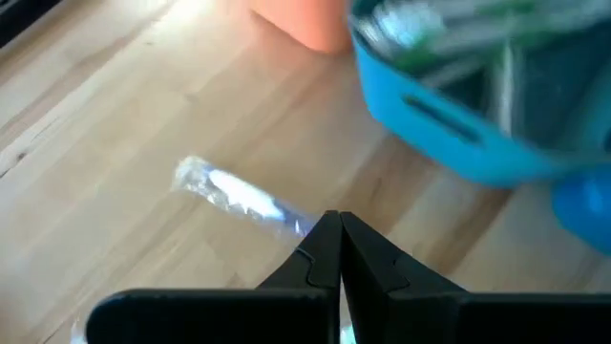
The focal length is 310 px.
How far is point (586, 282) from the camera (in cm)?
18.3
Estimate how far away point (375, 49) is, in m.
0.157
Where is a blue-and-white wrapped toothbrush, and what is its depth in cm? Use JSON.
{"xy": [234, 195], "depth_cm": 21.5}
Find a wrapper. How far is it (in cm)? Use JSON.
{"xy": [293, 223], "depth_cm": 20.6}
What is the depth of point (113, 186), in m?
0.223
